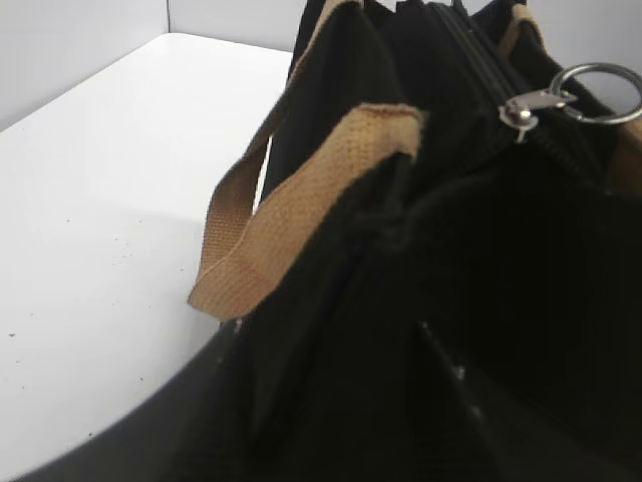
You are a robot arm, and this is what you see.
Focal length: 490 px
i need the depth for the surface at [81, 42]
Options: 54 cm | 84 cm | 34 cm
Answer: 54 cm
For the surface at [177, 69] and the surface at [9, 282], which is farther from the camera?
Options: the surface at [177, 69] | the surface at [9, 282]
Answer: the surface at [177, 69]
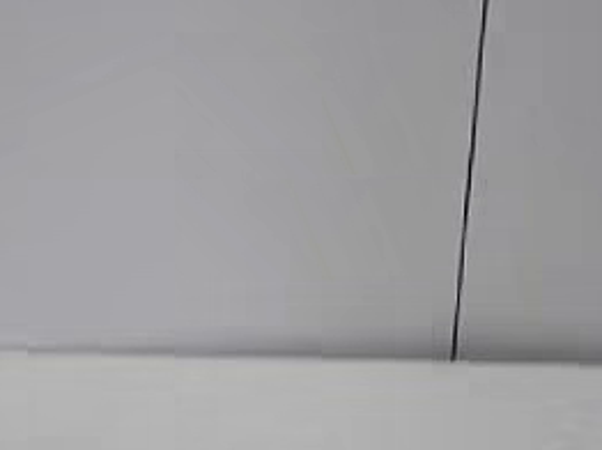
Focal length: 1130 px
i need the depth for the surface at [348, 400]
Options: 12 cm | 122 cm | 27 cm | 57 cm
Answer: 57 cm
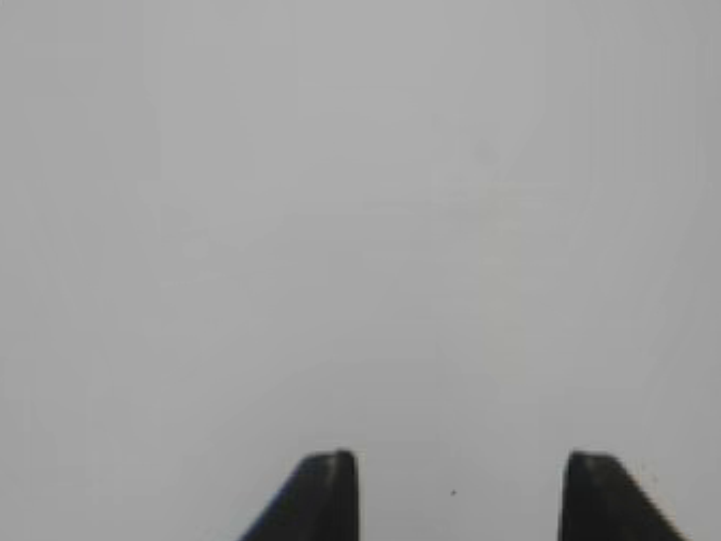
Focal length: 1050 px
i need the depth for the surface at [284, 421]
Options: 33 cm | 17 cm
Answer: 33 cm
